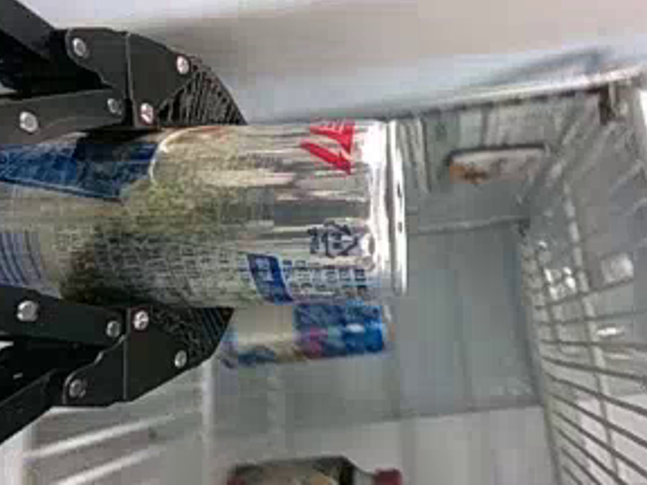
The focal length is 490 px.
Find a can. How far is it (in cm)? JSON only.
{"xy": [210, 216], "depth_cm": 12.8}
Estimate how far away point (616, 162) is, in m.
0.252
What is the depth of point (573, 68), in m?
0.235
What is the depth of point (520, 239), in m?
0.524
